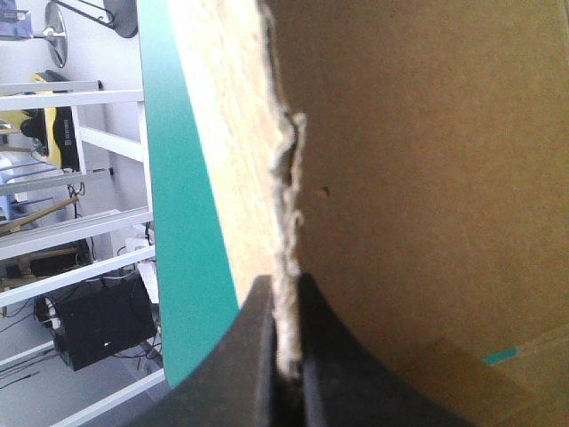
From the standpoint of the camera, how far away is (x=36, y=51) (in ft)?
13.113

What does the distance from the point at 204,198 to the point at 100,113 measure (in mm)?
2883

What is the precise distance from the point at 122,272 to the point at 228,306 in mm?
2451

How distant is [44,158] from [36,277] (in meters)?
0.937

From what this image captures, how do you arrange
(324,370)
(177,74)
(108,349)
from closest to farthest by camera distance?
(324,370) < (177,74) < (108,349)

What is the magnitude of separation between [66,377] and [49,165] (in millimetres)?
1697

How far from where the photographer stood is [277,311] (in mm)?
95

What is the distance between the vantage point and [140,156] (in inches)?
95.11

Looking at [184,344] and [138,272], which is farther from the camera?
[138,272]

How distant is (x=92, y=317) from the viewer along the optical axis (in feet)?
8.252

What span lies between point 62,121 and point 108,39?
0.870 metres

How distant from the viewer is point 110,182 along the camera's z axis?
335.1 centimetres

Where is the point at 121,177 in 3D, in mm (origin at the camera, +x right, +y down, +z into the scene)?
(-1142, -102, 3158)

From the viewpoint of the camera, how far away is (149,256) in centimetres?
256.3

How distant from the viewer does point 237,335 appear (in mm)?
86

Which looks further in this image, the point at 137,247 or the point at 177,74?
the point at 137,247

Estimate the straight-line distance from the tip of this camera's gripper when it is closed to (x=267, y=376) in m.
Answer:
0.048

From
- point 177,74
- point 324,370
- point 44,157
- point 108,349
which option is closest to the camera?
point 324,370

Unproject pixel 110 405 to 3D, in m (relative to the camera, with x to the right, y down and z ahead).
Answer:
(-0.924, 1.160, 2.411)

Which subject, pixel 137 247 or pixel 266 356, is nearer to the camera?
pixel 266 356

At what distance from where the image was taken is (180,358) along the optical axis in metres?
0.684

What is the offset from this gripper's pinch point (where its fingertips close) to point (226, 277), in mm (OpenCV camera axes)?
(-66, 68, 393)

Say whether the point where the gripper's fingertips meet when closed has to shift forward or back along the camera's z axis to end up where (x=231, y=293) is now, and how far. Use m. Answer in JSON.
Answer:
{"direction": "forward", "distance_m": 0.392}

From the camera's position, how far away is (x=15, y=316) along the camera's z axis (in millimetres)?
3076

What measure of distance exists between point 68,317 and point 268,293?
2.694 meters

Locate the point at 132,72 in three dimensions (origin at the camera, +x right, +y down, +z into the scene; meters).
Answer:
(-0.926, -0.747, 2.766)

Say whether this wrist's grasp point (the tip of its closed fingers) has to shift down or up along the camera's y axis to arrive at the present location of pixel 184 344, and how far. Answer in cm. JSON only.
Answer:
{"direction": "down", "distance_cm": 19.7}
